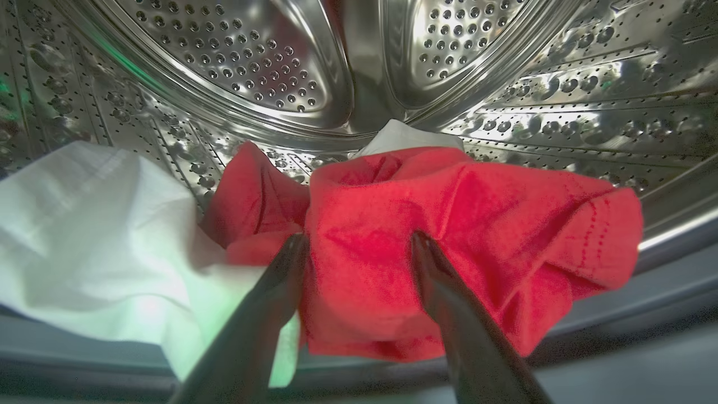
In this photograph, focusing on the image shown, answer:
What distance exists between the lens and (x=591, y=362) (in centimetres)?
9.4

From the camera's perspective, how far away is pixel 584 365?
95 mm

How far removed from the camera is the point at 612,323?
96mm

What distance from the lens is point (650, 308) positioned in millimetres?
90

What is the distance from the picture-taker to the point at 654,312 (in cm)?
8.8

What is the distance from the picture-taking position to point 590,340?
9.7 centimetres

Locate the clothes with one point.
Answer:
(482, 219)
